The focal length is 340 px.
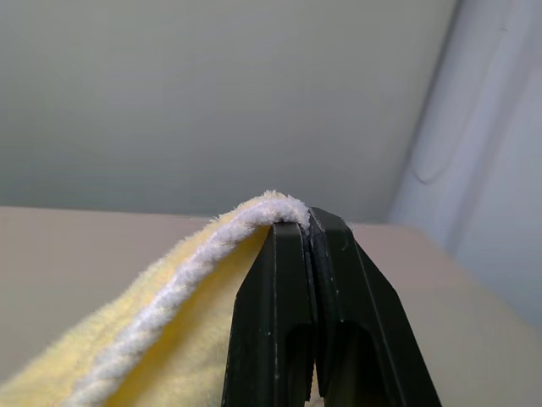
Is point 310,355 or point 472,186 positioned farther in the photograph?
point 472,186

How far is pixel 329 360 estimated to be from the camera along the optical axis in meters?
0.063

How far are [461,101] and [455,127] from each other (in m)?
0.059

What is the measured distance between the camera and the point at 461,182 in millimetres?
768

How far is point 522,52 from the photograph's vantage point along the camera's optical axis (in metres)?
0.634

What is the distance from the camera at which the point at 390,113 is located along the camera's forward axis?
85.2 centimetres

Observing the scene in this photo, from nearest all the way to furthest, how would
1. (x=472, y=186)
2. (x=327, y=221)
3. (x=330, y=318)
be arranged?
(x=330, y=318)
(x=327, y=221)
(x=472, y=186)

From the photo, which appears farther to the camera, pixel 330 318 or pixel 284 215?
pixel 284 215

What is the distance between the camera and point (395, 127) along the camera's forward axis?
2.851 feet

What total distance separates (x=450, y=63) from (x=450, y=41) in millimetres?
54

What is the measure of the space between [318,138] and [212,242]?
77.8cm

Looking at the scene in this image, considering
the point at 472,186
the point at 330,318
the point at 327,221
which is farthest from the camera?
the point at 472,186

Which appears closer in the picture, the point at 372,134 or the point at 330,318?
the point at 330,318

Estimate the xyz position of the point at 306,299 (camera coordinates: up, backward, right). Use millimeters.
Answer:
(-18, -63, 8)

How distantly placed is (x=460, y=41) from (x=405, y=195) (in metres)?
0.388

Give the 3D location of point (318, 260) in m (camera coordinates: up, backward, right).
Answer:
(-0.013, -0.074, 0.011)

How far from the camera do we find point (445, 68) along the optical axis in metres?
0.796

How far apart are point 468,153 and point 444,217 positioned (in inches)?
6.30

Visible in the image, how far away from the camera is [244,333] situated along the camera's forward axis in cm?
6.1

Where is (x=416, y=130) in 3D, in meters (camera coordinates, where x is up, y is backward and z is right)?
(0.189, -0.868, 0.390)

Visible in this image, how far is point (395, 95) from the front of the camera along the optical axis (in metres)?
0.838

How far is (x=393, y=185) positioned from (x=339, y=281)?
934mm

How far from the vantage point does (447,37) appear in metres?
0.798
